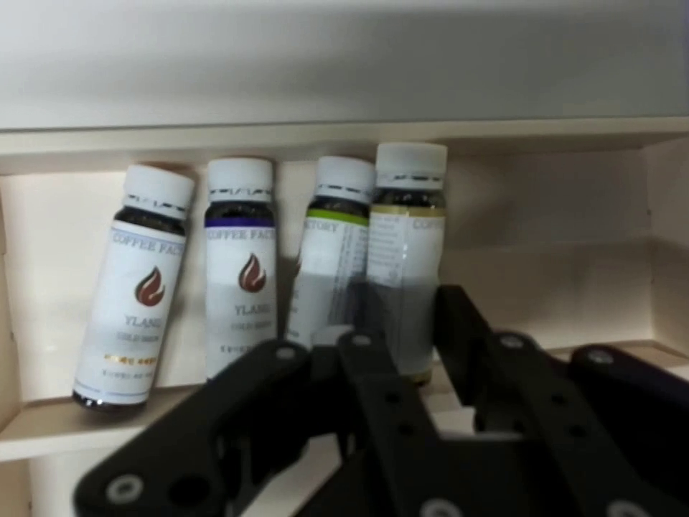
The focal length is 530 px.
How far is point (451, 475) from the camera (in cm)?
7.6
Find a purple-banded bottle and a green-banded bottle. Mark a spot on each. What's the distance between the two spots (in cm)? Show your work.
Purple-banded bottle: at (240, 273), depth ≈ 17.2 cm
Green-banded bottle: at (328, 245), depth ≈ 17.0 cm
Offset across the image ≈ 3.0 cm
Depth offset = 17.2 - 17.0 = 0.2 cm
Straight-line distance = √(offset across the image² + depth offset²) = √(3.0² + 0.2²) = 3.0 cm
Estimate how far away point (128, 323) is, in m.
0.167
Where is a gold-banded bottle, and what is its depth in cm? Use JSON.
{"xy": [410, 245], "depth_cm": 15.8}
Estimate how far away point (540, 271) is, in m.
0.209
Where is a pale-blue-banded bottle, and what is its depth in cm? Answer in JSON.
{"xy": [130, 309], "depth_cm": 16.7}
